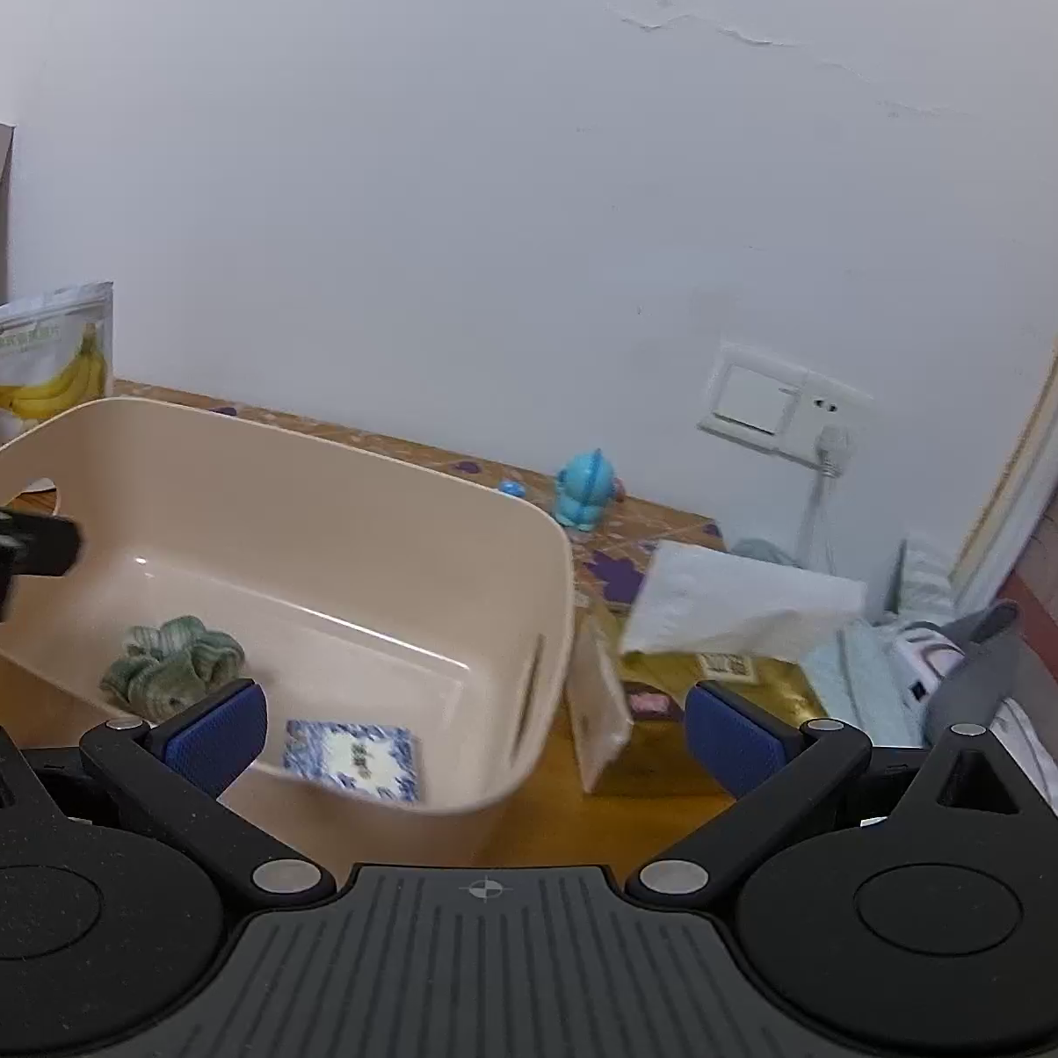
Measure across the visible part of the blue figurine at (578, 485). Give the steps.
Actual span ≈ 4.7 cm
Opposite edges: (559, 473), (605, 503)
Apparent span = sqrt((605 - 559)^2 + (503 - 473)^2) = 55 px
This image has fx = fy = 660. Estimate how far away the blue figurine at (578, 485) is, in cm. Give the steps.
Distance from the camera = focal length * actual span / apparent span = 660 * 4.7 / 55 = 56.4 cm
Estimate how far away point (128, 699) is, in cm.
29.3
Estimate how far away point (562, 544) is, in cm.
31.7
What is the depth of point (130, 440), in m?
0.360
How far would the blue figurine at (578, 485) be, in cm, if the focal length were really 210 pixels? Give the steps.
Distance from the camera = focal length * actual span / apparent span = 210 * 4.7 / 55 = 17.9 cm
